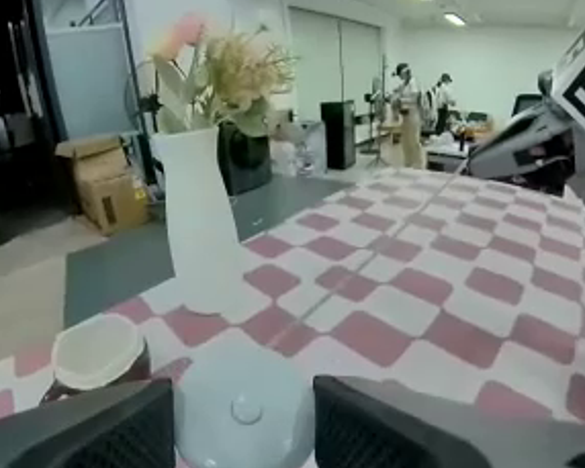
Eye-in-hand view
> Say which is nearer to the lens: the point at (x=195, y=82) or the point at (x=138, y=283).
The point at (x=195, y=82)
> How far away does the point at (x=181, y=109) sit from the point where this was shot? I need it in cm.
28.4 centimetres
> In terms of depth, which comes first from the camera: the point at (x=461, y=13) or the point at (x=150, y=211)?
The point at (x=150, y=211)
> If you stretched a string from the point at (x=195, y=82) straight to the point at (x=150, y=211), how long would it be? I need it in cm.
246.2 centimetres
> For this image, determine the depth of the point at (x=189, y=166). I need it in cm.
30.9 centimetres
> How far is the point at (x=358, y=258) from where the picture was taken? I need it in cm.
49.7 centimetres
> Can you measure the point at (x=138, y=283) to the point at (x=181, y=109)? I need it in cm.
163.8 centimetres
